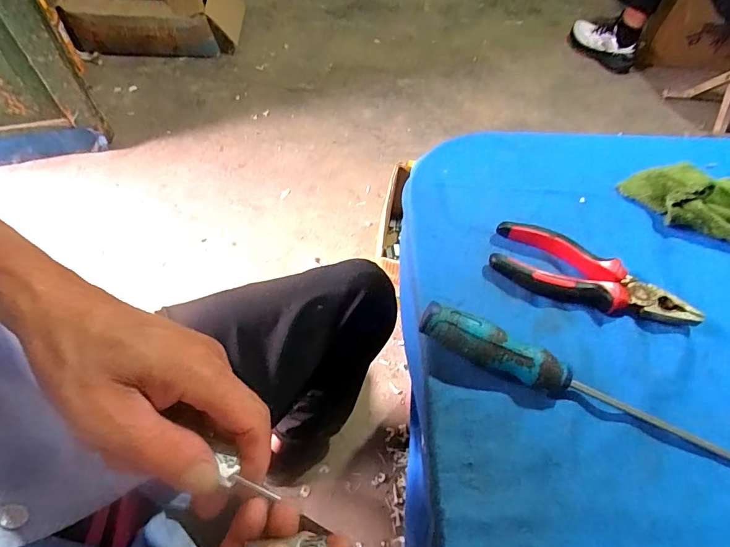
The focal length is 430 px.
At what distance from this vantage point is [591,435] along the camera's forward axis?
28.9cm

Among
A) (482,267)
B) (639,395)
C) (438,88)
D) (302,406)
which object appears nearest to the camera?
(639,395)

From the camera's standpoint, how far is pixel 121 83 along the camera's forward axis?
147.2 centimetres

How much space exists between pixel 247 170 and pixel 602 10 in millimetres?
1585

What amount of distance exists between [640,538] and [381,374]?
2.337 feet

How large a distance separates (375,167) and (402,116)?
0.247 m

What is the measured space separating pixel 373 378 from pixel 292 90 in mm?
1021

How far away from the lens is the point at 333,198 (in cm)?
124.7

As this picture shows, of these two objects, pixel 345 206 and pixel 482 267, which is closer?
pixel 482 267

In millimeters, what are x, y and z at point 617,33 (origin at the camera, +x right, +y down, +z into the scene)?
(913, -870, 1557)

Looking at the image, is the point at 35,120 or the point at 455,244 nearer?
the point at 455,244

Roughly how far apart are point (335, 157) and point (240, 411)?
1.178 meters

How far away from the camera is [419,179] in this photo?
41.6 cm

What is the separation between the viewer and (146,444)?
20.7 cm

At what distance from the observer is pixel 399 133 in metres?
1.396

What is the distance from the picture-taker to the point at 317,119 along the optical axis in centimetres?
142.5

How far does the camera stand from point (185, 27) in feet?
4.711

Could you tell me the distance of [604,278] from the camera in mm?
342

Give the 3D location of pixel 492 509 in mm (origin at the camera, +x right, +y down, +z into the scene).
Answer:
(78, 145, 264)

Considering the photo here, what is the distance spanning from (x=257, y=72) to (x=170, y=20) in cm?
31.3

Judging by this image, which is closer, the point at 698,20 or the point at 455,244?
the point at 455,244

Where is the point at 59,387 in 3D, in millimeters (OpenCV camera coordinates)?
(-142, 53, 200)

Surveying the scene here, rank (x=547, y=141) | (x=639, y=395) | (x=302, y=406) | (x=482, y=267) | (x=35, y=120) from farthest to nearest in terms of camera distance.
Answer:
(x=35, y=120), (x=302, y=406), (x=547, y=141), (x=482, y=267), (x=639, y=395)
